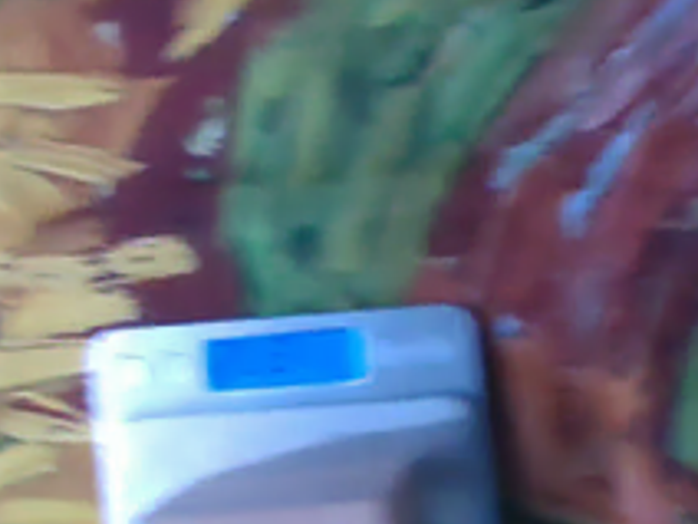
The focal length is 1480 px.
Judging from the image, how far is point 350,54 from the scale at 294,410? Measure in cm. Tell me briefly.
Approximately 9.8 cm.
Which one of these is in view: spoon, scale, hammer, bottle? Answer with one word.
Scale
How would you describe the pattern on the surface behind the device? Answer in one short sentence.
It has a painterly pattern of green, dark red and yellow patches that look like brush strokes.
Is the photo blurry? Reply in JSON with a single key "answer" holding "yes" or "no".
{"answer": "yes"}
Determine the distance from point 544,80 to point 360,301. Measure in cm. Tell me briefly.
Just about 7.9 cm.
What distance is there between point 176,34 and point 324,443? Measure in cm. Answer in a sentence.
It comes to 12.0 cm.
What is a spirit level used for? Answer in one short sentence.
It is used to check whether a surface is perfectly horizontal or vertical.
